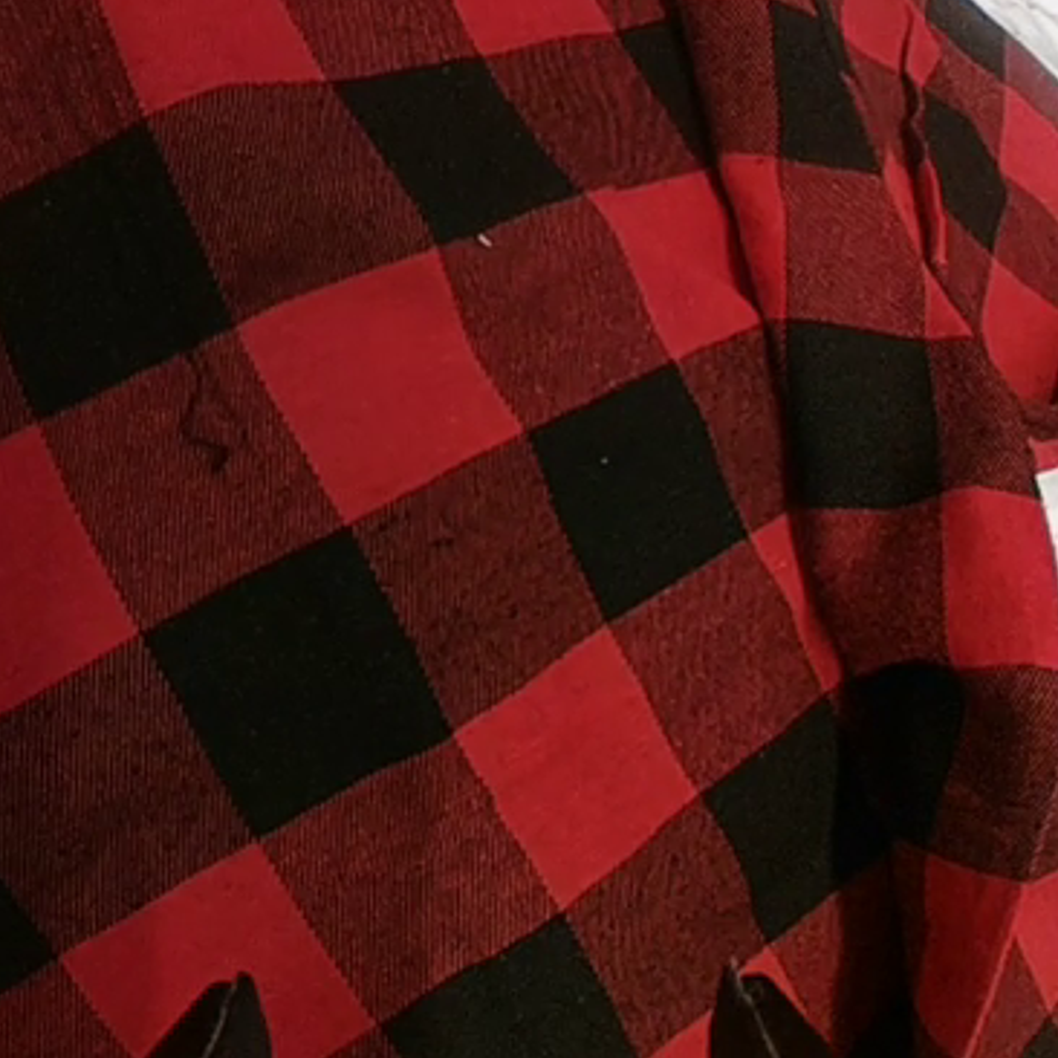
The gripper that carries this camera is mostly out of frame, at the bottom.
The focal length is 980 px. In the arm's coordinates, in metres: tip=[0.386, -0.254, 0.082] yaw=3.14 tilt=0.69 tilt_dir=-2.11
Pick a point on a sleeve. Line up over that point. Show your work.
Sleeve: pixel (1056, 255)
Where the gripper would land: (331, 894)
Error right in the picture ≈ 0.227 m
Error up in the picture ≈ 0.158 m
Picture right, in the arm's axes = (cos(yaw), sin(yaw)) = (cos(3.14), sin(3.14)) = (-1.000, 0.002)
Picture up, in the arm's axes = (-sin(yaw), cos(yaw)) = (-0.002, -1.000)
Move = error right × picture right + error up × picture up = 0.227 × (-1.000, 0.002) + 0.158 × (-0.002, -1.000) = (-0.227, -0.158) m
Goal = tip + move = (0.386, -0.254) + (-0.227, -0.158) = (0.159, -0.412) m
Length of the move = √((-0.227)² + (-0.158)²) = 0.277 m
Lined up before the move (within 0.02 m)? 0.277 ≥ 0.02, so no
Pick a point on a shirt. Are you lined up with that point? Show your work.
Shirt: pixel (310, 388)
Where the gripper would land: (331, 894)
Error right in the picture ≈ -0.004 m
Error up in the picture ≈ 0.086 m
Picture right, in the arm's axes = (cos(yaw), sin(yaw)) = (cos(3.14), sin(3.14)) = (-1.000, 0.002)
Picture up, in the arm's axes = (-sin(yaw), cos(yaw)) = (-0.002, -1.000)
Move = error right × picture right + error up × picture up = -0.004 × (-1.000, 0.002) + 0.086 × (-0.002, -1.000) = (0.004, -0.086) m
Goal = tip + move = (0.386, -0.254) + (0.004, -0.086) = (0.390, -0.340) m
Length of the move = √(0.004² + (-0.086)²) = 0.086 m
Lined up (within 0.02 m)? 0.086 ≥ 0.02, so no
